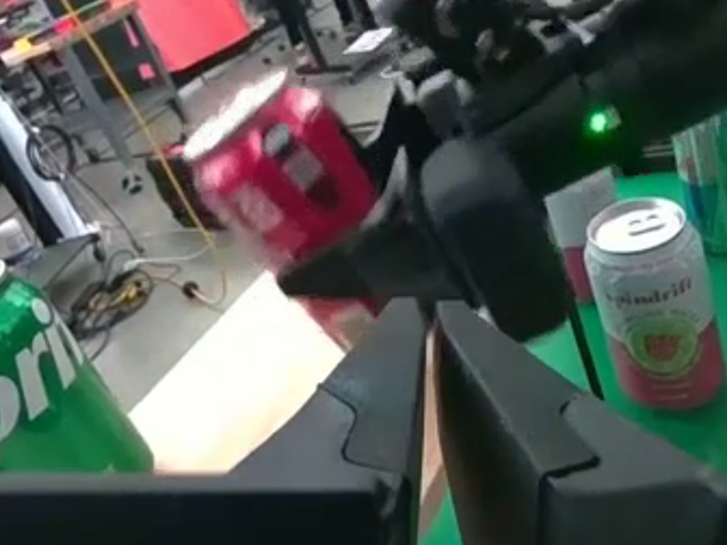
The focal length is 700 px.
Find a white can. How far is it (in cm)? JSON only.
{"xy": [648, 264], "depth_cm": 38.5}
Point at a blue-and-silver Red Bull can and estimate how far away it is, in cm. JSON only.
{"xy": [715, 161], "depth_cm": 50.7}
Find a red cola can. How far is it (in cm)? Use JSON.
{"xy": [282, 180], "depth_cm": 26.2}
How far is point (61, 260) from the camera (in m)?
3.210
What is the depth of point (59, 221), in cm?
336.0
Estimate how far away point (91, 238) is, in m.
3.346
